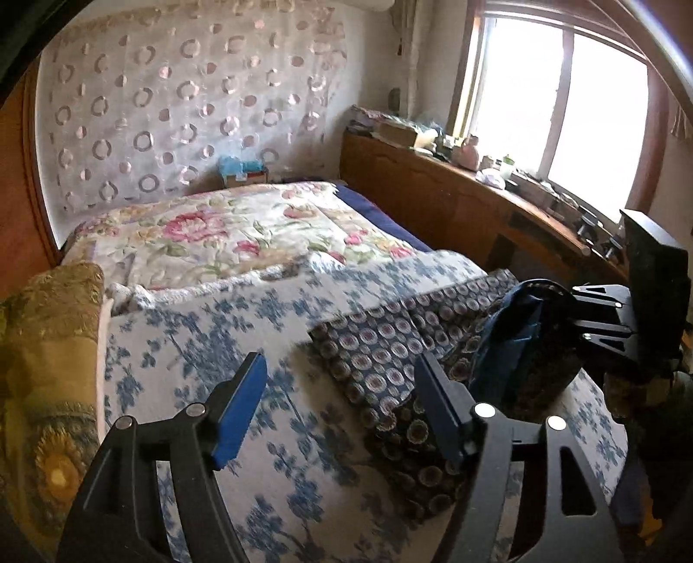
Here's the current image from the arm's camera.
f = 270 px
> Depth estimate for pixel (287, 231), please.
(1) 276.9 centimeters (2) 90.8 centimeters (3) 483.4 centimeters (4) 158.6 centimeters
(2) 90.8 centimeters
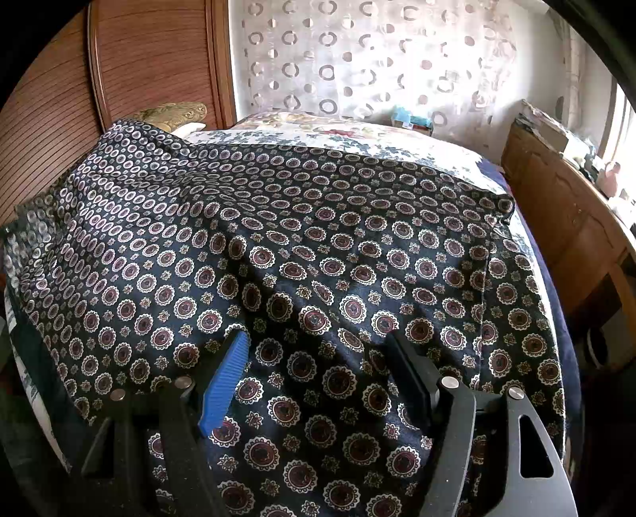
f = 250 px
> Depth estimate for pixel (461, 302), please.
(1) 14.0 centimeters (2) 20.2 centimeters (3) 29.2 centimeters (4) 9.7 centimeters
(1) 14.0 centimeters
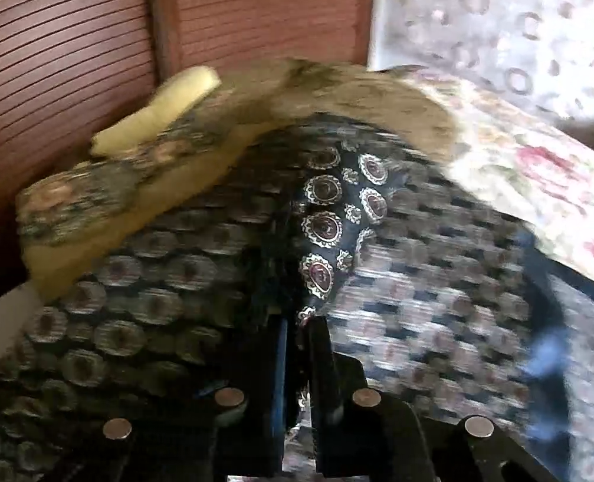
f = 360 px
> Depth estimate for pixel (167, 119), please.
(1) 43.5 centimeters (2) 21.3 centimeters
(1) 43.5 centimeters
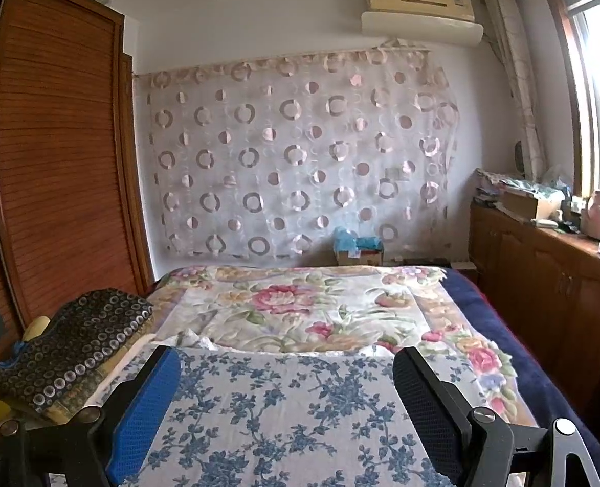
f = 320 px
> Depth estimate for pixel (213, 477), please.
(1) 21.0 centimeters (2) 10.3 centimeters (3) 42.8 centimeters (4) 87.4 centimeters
(1) 21.0 centimeters
